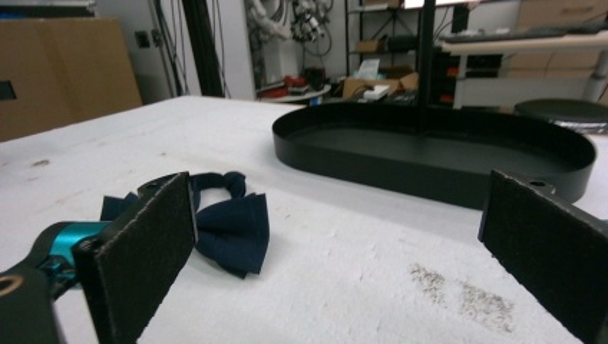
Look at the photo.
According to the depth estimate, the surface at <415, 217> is 23 cm from the camera.
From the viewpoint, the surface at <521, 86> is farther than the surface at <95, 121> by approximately 102 cm.
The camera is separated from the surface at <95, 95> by 174 cm.
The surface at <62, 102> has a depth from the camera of 162 cm.
